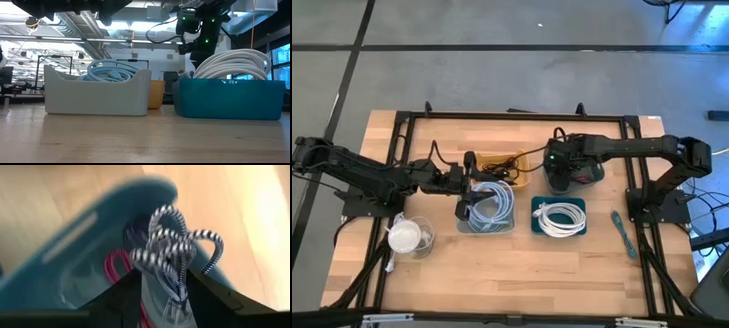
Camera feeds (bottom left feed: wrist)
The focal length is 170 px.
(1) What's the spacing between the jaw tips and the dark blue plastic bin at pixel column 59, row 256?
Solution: Approximately 11.8 cm.
